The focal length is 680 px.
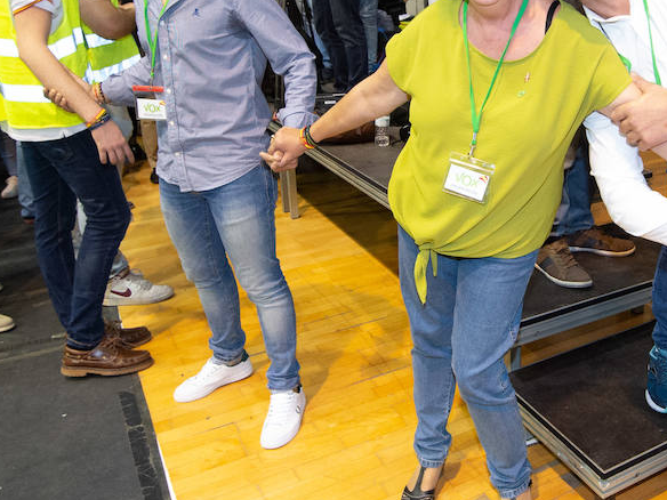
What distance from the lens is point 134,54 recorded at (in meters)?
2.77

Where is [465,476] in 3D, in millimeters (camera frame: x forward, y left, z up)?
(2126, -418, -682)

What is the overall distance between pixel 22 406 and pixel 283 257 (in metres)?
1.40

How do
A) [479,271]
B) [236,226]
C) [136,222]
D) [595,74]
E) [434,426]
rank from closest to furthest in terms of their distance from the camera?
[595,74] < [479,271] < [434,426] < [236,226] < [136,222]

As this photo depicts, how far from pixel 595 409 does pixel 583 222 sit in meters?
0.93

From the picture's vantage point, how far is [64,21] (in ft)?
7.91

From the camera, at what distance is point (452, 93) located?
143 centimetres

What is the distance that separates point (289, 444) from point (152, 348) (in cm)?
99

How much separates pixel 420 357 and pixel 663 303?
0.79 meters

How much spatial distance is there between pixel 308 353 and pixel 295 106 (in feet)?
4.11

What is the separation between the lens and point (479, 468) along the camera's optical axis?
84.7 inches

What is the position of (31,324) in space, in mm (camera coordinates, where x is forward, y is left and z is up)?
(3534, 1290, -302)

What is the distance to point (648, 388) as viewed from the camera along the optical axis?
1.99m

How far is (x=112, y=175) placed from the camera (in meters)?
2.71

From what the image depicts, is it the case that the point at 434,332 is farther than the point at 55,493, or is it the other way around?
the point at 55,493

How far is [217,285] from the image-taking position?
8.37 ft

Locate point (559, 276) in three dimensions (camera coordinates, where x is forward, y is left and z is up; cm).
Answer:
(249, -86, -11)

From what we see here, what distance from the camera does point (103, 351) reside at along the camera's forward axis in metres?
3.00

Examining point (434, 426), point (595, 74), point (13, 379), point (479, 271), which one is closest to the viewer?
point (595, 74)

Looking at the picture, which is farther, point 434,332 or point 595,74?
point 434,332

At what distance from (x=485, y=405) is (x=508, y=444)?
0.13m

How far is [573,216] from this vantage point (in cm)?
266

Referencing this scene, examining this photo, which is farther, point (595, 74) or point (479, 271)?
point (479, 271)
